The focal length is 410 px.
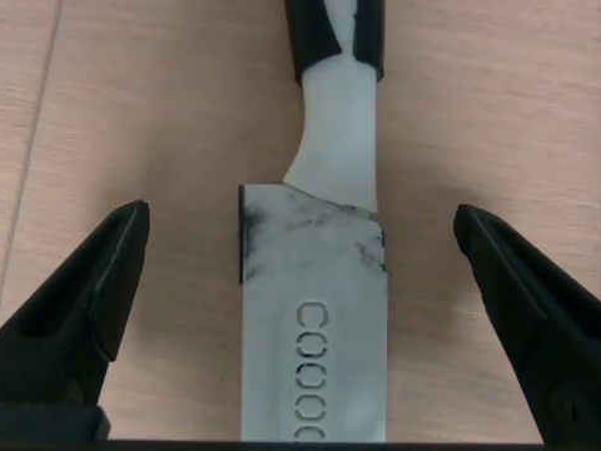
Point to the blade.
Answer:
(314, 326)

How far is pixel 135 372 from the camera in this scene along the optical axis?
0.152 m

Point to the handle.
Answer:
(336, 35)

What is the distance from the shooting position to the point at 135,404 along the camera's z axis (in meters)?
0.152

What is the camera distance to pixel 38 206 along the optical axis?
0.152 meters

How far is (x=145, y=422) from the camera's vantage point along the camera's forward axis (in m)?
0.155

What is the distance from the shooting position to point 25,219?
15.3cm

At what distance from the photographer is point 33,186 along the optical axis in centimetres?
15.1

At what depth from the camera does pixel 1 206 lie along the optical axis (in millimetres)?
150

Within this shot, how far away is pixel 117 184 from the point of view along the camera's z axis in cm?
15.1
